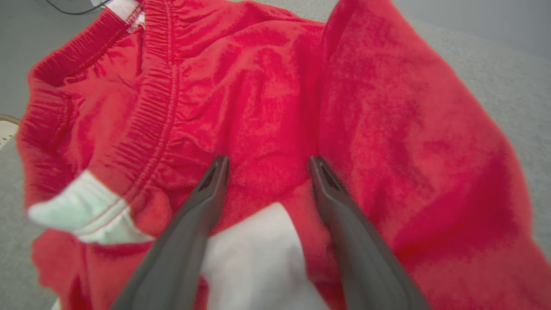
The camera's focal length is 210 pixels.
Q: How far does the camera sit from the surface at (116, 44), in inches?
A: Close to 6.0 in.
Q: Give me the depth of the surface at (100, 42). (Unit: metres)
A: Close to 0.149 m.
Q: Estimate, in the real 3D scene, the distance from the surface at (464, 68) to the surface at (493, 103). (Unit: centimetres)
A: Estimated: 3.0 cm.
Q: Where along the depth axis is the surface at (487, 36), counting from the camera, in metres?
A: 0.154 m.
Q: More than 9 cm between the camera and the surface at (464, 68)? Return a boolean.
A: true
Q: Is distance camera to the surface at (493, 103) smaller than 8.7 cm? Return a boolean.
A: false
